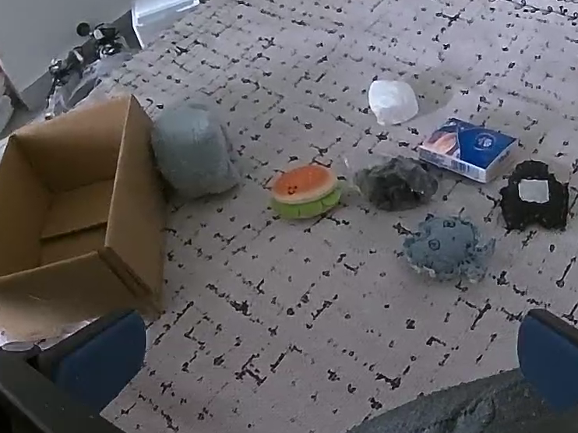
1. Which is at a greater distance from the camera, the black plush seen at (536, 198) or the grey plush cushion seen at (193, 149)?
I think the grey plush cushion.
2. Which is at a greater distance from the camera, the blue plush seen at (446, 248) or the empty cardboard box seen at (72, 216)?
I think the empty cardboard box.
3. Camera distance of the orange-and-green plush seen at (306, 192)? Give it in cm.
Estimated at 47.3 centimetres.
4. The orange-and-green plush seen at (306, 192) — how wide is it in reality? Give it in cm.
6.1 centimetres wide.
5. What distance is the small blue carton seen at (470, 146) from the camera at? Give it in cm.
It's roughly 47.2 centimetres from the lens.
